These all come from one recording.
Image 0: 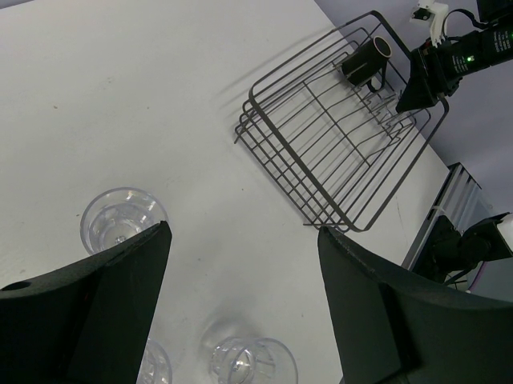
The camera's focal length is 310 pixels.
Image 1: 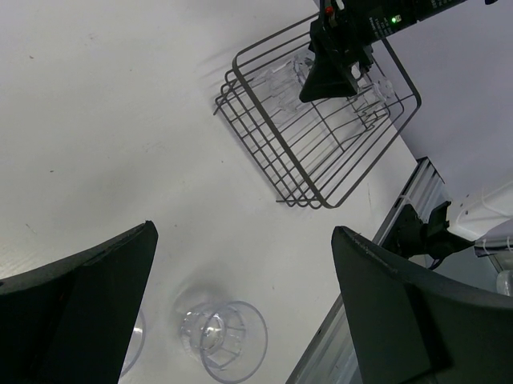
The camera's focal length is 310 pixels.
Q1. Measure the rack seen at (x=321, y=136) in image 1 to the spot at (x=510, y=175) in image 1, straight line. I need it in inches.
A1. 12.1 inches

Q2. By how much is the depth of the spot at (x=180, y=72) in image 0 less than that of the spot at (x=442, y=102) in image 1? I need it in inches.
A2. 9.4 inches

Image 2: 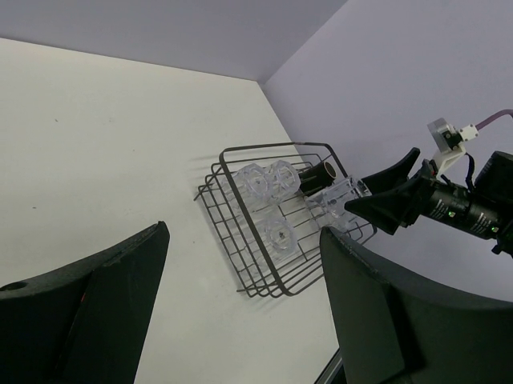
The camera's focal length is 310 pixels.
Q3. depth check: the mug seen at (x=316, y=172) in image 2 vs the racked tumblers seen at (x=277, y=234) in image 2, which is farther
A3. the mug

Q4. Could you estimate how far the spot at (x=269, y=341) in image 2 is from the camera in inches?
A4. 20.6 inches

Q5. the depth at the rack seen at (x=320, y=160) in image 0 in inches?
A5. 22.5 inches

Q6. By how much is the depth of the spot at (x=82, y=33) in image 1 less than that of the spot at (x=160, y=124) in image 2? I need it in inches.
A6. 6.8 inches

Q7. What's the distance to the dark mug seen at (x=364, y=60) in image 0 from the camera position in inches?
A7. 23.8 inches

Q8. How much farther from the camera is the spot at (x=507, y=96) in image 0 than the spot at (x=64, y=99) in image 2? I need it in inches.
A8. 6.6 inches

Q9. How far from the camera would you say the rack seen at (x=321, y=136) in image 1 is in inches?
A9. 24.6 inches

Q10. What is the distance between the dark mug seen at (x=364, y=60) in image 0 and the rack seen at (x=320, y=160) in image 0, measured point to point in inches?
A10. 8.7 inches

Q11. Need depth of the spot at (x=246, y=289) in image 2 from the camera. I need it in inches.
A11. 20.7 inches

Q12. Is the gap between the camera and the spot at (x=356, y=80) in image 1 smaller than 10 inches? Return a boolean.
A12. false

